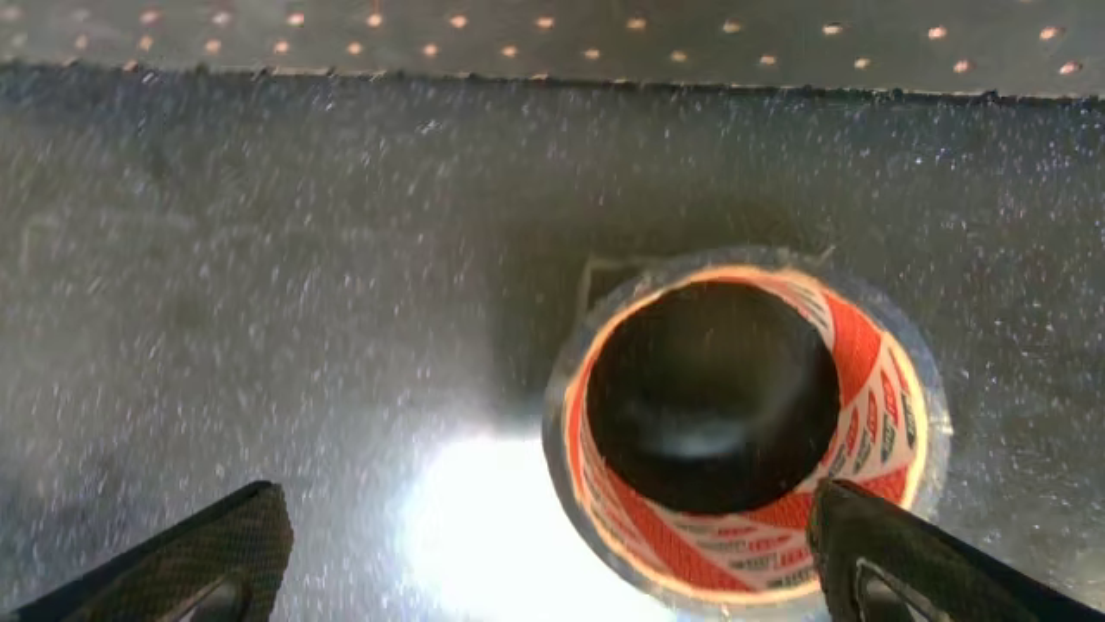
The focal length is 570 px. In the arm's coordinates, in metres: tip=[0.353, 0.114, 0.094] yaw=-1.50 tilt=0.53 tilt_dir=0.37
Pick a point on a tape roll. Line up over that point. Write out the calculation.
Tape roll: pixel (872, 434)
Spot straight below the gripper: (581, 440)
Gap right in the picture ≈ 0.074 m
Gap up in the picture ≈ 0.003 m
Picture right, in the arm's axes = (cos(yaw), sin(yaw)) = (cos(-1.50), sin(-1.50)) = (0.071, -0.997)
Picture up, in the arm's axes = (-sin(yaw), cos(yaw)) = (0.997, 0.071)
Move = gap right * picture right + gap up * picture up = 0.074 * (0.071, -0.997) + 0.003 * (0.997, 0.071) = (0.008, -0.074) m
Goal = tip + move = (0.353, 0.114) + (0.008, -0.074) = (0.361, 0.040) m
Distance to move = sqrt(0.008^2 + (-0.074)^2) = 0.074 m
Lined up before the move (within 0.02 m)? 0.074 >= 0.02, so no
